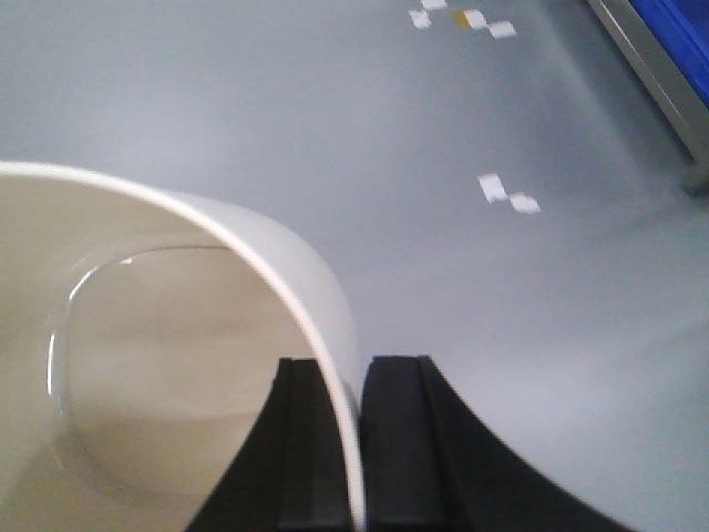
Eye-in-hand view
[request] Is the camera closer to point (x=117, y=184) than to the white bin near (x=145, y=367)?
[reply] Yes.
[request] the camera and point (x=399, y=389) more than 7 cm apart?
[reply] Yes.
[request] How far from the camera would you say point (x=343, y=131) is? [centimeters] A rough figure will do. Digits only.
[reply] 137
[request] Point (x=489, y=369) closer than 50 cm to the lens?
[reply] No.
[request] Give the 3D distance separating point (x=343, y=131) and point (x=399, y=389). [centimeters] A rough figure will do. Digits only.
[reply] 132
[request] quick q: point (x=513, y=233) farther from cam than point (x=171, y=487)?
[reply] Yes.
